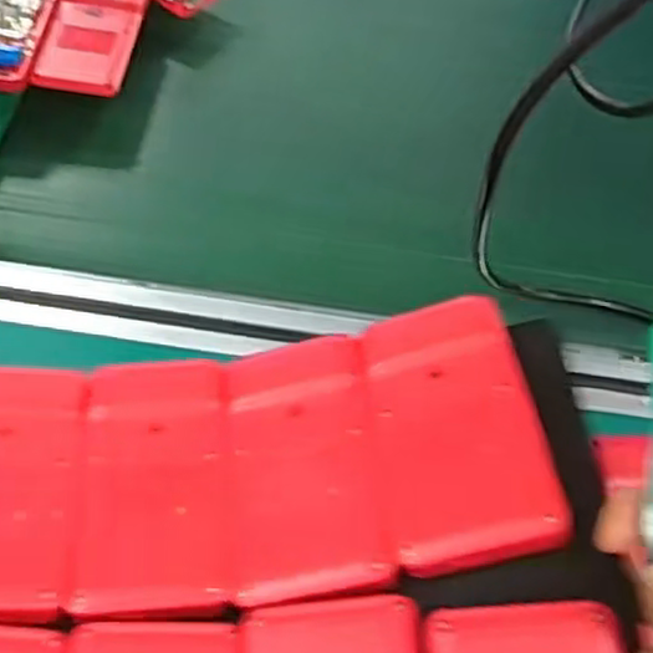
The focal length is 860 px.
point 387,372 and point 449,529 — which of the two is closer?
point 449,529

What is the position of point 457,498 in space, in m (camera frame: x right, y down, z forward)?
(0.048, 0.063, 0.318)

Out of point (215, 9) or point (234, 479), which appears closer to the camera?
point (234, 479)

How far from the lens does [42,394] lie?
0.376 meters

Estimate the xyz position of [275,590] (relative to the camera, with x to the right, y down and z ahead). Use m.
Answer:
(-0.019, 0.097, 0.315)

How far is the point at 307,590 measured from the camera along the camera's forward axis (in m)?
0.312

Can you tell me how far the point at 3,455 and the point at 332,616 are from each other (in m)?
0.152

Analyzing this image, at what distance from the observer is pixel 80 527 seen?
0.332 metres

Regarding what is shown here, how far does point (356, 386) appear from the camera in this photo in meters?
0.362

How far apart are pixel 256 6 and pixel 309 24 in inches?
1.82

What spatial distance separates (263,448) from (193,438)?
0.031 m

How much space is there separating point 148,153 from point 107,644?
0.389m

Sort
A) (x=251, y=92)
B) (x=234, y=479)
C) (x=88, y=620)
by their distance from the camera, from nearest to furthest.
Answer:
(x=88, y=620) < (x=234, y=479) < (x=251, y=92)

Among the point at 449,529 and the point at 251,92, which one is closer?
the point at 449,529

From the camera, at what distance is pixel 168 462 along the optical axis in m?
0.354

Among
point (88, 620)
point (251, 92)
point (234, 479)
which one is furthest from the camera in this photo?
point (251, 92)

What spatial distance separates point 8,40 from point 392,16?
0.310 metres

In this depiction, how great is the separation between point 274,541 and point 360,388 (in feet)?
0.242

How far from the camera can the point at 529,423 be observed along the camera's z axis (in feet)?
1.080

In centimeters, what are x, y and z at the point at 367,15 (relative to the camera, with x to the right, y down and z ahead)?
(3.4, -26.2, 72.2)

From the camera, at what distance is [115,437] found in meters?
0.363

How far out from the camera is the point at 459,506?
316 mm

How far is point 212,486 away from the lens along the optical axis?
345 mm
